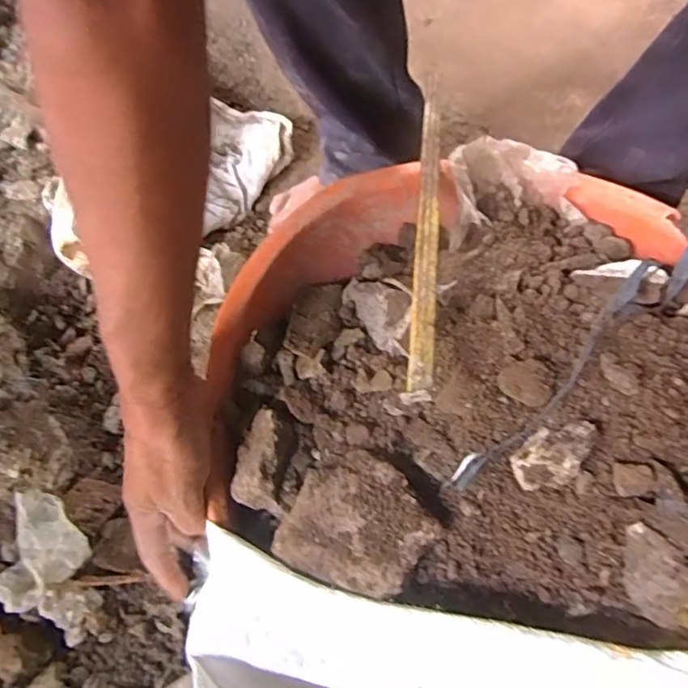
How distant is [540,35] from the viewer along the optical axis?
83.8cm

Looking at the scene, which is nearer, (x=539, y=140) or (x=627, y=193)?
(x=627, y=193)

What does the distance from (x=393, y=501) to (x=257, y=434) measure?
0.360 ft

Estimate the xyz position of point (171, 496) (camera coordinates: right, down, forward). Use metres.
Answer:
(-0.114, 0.101, 0.370)

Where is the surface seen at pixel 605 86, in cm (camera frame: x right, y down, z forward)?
(36.2, -35.7, 77.7)

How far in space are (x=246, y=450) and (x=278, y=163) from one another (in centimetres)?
40.8

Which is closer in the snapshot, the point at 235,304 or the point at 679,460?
the point at 679,460

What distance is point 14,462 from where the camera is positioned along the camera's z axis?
456 mm

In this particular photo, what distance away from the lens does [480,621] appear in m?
0.32

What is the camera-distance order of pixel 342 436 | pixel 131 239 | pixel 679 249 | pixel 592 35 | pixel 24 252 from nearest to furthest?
pixel 131 239
pixel 342 436
pixel 679 249
pixel 24 252
pixel 592 35

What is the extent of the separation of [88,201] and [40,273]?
29.6 cm

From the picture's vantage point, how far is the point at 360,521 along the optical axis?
0.34 m

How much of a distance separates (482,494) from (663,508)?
101 mm

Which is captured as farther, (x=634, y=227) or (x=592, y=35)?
(x=592, y=35)

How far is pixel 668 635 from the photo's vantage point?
0.31m

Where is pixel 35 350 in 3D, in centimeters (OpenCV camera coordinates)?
(-30.1, 0.7, 54.7)

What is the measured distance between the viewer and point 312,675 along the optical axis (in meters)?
0.34

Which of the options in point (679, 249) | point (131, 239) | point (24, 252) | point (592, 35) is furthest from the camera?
point (592, 35)

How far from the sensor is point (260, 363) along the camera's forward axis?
44.4 centimetres

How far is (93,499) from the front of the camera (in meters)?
0.48

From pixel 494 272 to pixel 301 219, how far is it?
16.6 cm

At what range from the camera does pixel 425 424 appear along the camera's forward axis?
0.38 m

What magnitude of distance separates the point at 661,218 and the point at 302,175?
410 millimetres
